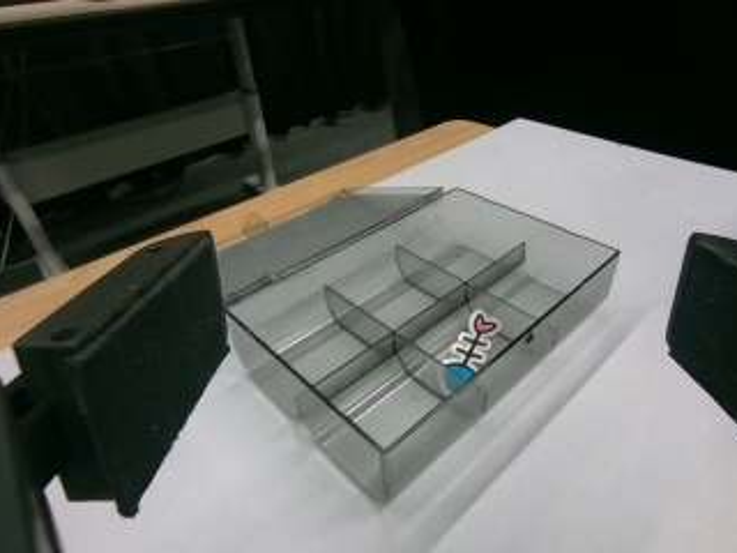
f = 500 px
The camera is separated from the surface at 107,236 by 179.6 cm.
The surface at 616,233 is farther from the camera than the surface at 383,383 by 10.5 cm.
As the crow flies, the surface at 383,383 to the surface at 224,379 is 8.9 cm.
